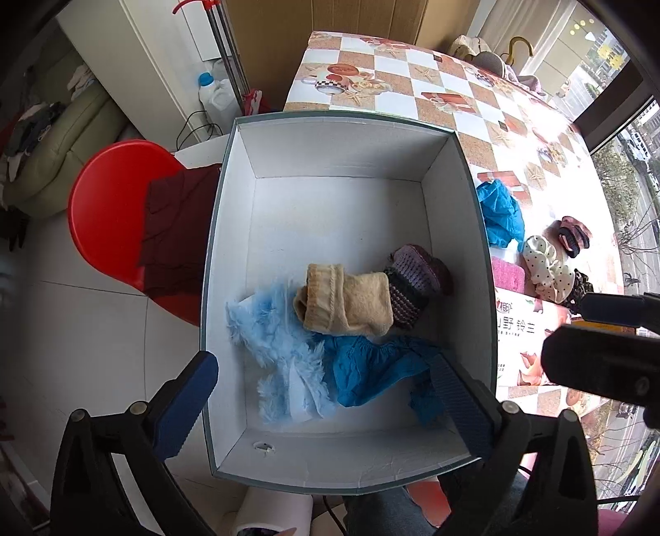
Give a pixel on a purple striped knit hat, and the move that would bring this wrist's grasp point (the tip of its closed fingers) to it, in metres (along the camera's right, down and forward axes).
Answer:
(414, 284), offset (0.078, -0.032, 0.078)

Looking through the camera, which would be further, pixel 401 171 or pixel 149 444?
pixel 401 171

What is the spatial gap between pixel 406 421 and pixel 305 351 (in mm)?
132

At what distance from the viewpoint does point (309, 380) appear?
0.193m

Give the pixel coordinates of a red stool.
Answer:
(107,214)

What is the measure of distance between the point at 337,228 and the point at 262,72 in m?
0.880

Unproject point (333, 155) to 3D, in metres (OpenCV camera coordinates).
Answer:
(0.010, -0.130, 0.237)

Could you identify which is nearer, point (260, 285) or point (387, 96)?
point (260, 285)

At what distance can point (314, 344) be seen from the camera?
0.687 feet

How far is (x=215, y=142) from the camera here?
69.9cm

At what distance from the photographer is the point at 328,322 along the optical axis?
182 mm

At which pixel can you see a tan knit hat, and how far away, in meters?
(346, 303), 0.182 meters

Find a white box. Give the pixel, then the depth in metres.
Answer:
(342, 165), 0.254 metres

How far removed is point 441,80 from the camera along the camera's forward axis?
12.83 inches

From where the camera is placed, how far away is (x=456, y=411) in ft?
0.252

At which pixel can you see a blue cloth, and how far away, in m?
[371,367], 0.217 m

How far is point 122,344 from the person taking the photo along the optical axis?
774 millimetres

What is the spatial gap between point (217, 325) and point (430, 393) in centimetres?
19.1

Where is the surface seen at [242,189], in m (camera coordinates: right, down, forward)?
(-0.078, -0.089, 0.225)

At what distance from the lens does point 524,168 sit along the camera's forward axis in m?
0.295

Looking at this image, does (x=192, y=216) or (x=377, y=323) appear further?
(x=192, y=216)

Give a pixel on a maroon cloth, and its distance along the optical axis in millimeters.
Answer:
(173, 231), 502 millimeters
